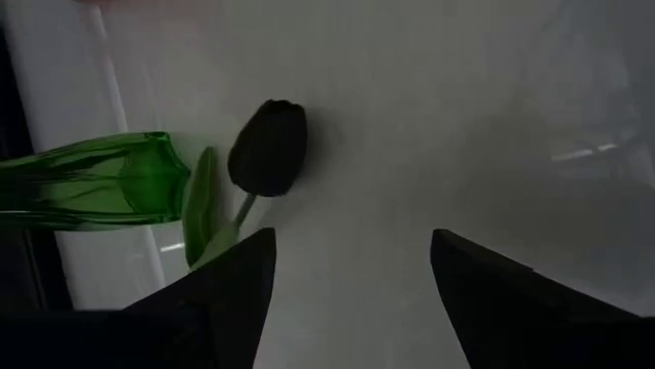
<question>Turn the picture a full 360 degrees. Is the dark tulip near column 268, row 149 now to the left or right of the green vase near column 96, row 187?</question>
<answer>Right.</answer>
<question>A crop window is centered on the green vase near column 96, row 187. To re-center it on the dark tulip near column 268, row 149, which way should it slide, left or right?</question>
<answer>Right.</answer>
